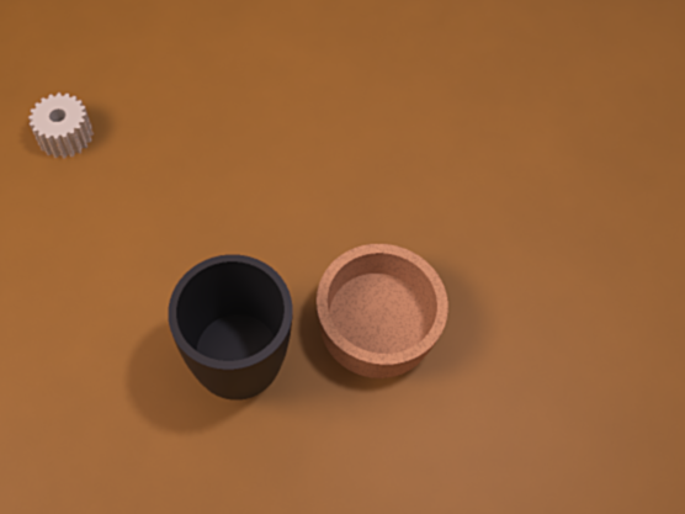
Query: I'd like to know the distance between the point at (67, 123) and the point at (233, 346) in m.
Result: 0.148 m
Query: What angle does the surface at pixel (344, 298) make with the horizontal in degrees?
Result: 0°
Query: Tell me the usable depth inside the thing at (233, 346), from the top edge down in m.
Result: 0.048 m
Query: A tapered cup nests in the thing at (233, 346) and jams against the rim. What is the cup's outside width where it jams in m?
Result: 0.044 m
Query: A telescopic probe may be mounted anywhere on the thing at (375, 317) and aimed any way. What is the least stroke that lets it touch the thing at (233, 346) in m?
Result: 0.015 m
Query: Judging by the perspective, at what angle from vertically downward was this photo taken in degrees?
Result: 27°
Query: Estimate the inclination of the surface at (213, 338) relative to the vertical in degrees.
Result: 90°
